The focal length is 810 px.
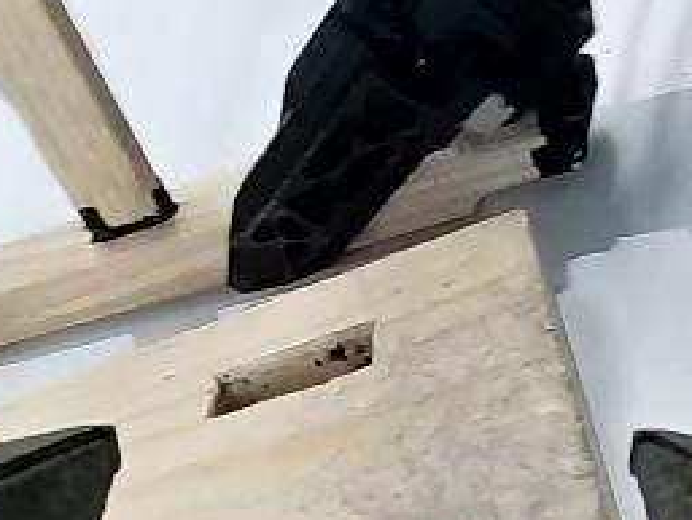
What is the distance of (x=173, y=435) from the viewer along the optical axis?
165 millimetres

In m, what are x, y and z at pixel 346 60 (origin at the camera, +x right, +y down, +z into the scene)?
(0.000, -0.045, 0.197)

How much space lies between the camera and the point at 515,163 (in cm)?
22.2

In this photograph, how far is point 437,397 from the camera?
0.145 m

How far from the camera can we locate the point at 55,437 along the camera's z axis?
0.285ft

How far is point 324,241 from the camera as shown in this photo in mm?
222

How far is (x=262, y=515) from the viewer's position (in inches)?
5.48

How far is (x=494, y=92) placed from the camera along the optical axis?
205 mm

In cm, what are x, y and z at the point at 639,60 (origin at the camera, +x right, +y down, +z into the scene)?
(8.5, -5.7, 24.8)

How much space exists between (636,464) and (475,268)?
0.270 feet

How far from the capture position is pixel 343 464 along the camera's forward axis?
0.464ft

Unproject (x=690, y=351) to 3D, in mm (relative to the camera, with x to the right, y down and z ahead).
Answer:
(69, 18, 161)

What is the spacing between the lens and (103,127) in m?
0.237
